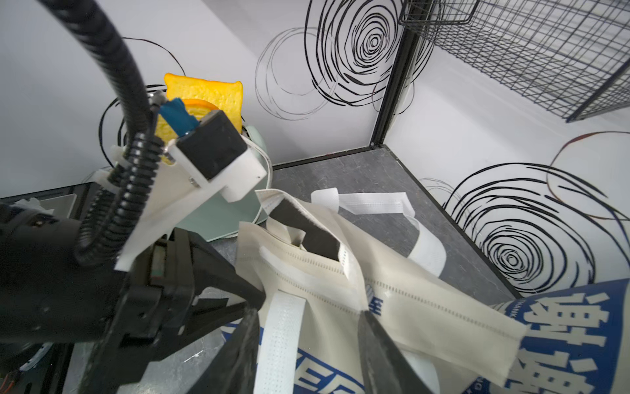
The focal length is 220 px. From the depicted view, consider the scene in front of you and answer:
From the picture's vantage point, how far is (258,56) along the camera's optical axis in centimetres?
45.1

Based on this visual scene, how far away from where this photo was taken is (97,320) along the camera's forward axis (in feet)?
0.360

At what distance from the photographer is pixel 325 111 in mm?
589

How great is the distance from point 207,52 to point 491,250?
2.239 ft

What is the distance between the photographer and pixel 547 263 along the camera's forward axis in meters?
0.387

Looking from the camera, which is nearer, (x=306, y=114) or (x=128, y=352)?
(x=128, y=352)

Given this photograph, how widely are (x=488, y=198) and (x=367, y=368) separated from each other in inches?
20.23

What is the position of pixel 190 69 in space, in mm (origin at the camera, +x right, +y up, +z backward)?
(-227, 227, -424)

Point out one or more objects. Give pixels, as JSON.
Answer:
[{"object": "white handle", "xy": [279, 337]}, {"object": "cream panel", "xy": [327, 293]}]

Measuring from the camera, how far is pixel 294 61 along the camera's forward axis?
481mm

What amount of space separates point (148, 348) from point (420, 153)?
637mm

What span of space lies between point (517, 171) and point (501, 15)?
0.798ft

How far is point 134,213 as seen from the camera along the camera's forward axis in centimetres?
8.8

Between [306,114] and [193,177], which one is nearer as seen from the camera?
[193,177]

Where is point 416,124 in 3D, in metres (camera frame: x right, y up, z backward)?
(0.287, 0.178, -0.587)

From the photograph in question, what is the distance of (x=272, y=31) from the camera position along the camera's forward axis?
0.430 meters

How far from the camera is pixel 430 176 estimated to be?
22.54 inches

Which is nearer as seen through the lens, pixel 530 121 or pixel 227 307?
pixel 227 307
